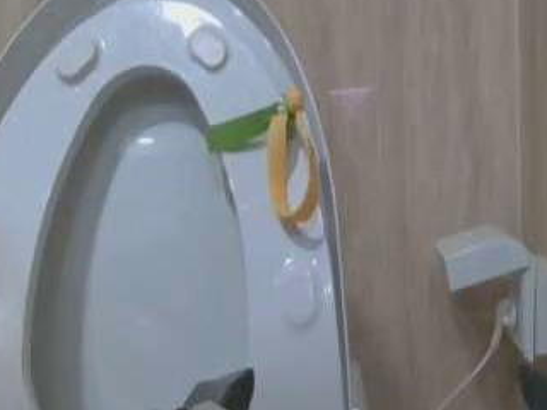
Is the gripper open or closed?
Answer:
The gripper is open, with its dark tips spread well apart.
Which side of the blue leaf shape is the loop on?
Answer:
The leaf shape is green, not blue, and the loop is on its right.
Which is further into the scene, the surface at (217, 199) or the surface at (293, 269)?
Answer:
surface at (217, 199)
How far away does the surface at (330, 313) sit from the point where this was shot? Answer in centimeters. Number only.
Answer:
49.2
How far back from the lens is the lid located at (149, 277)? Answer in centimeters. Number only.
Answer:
59.8
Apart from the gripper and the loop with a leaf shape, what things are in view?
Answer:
Toilet seat and lid, covered wall outlet, cord, wood-look panel
